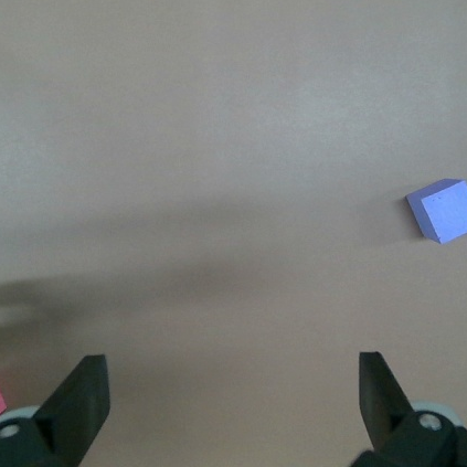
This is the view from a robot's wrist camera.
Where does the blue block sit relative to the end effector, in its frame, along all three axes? Right by 9.1 inches, up by 0.5 inches and forward by 13.7 inches
